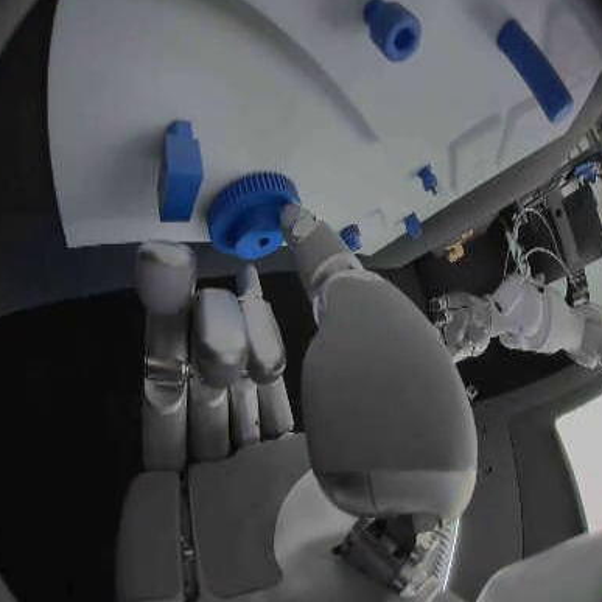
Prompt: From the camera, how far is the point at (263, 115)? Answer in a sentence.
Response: Along the camera's viewing axis, the point at (263, 115) is 7.8 cm out.

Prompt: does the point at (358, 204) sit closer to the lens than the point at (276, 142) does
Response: No

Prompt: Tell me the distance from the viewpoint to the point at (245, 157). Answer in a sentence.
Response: The point at (245, 157) has a depth from the camera of 9.5 cm.

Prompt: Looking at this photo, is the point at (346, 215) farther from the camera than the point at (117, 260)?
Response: Yes

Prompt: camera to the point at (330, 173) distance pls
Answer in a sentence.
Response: The camera is separated from the point at (330, 173) by 13.2 cm.

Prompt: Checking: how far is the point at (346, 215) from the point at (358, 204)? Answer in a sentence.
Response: Measured in 3D, the distance from the point at (346, 215) to the point at (358, 204) is 1.6 cm.

